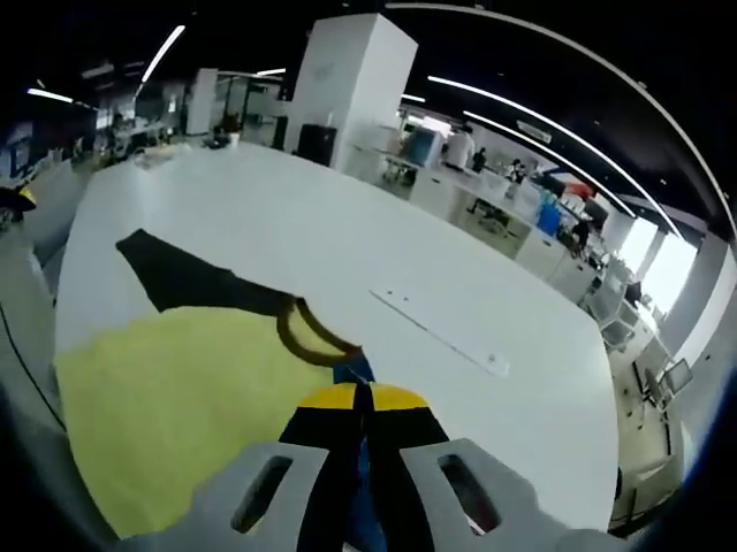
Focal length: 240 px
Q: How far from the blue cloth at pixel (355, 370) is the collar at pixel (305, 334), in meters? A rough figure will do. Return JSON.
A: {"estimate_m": 0.09}
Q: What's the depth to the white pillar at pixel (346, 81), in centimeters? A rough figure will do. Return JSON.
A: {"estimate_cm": 209}
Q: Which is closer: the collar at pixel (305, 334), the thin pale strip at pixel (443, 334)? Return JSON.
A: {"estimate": "collar"}
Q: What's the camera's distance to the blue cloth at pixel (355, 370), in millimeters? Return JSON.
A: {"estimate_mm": 302}
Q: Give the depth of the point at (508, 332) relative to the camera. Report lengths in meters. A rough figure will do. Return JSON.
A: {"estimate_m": 0.45}
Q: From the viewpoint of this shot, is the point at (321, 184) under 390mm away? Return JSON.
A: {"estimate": false}
